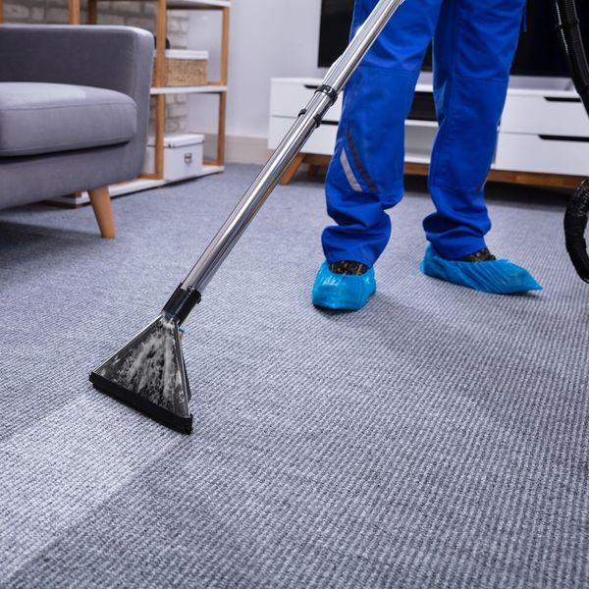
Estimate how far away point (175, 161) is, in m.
2.695
